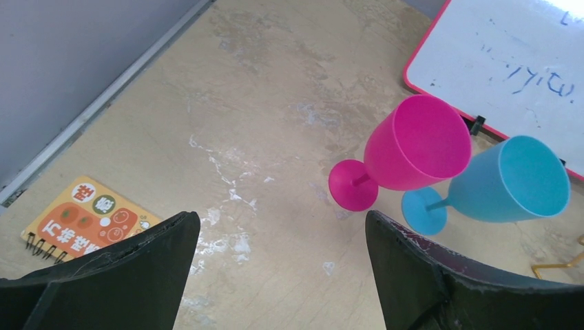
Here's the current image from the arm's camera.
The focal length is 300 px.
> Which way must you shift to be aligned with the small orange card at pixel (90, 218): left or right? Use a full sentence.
In the photo, the small orange card at pixel (90, 218) is found to the left of the gripper.
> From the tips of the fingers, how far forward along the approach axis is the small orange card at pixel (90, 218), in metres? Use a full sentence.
To be level with the small orange card at pixel (90, 218), the gripper must still advance 0.089 m.
